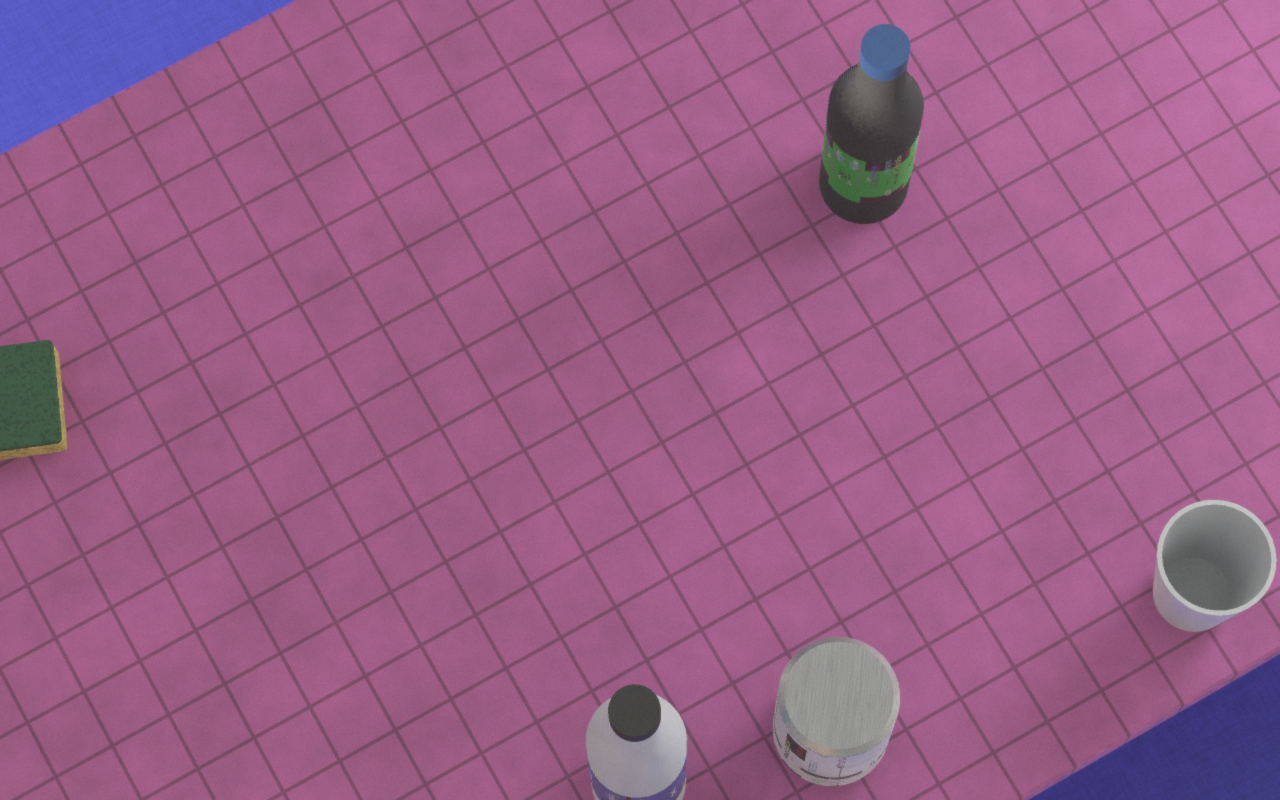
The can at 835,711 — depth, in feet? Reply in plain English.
About 6.4 ft from the camera.

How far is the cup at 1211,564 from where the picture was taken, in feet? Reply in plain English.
Around 6.8 ft.

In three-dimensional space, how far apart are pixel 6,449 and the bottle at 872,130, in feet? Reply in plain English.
Somewhere around 2.0 ft.

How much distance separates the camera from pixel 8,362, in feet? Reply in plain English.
About 6.9 ft from the camera.

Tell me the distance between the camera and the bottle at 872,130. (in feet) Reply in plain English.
Looks like 6.6 ft.

